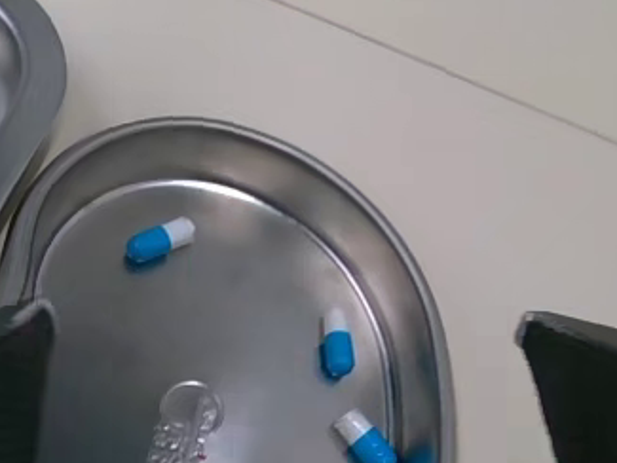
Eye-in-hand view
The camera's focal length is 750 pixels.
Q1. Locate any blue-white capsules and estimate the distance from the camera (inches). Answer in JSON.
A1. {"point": [352, 443], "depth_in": 7}

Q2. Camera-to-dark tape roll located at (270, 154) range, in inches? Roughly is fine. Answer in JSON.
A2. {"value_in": null}

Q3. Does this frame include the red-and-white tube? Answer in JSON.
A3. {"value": false}

